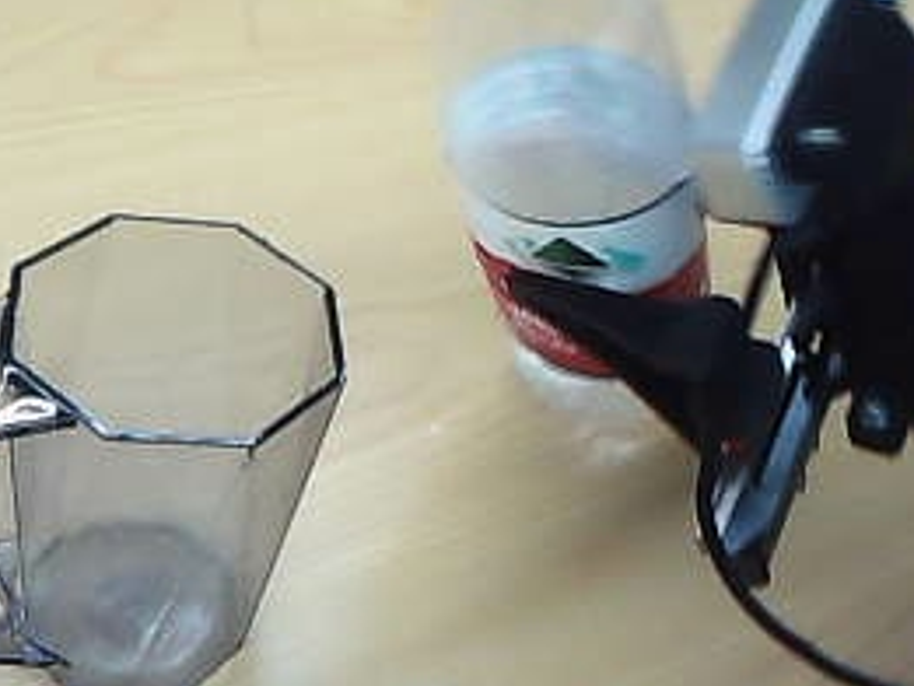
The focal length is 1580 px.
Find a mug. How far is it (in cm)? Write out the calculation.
Pixel: (162, 358)
Endpoints: (3, 661), (176, 217)
Size in the image = √((176 - 3)² + (661 - 217)²) = 477 px
True size ≈ 11.7 cm
Depth = focal length · true size / size in the image = 1580 · 11.7 / 477 = 38.8 cm
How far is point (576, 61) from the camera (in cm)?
39.6
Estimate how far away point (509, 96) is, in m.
0.400
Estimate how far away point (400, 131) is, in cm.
63.3
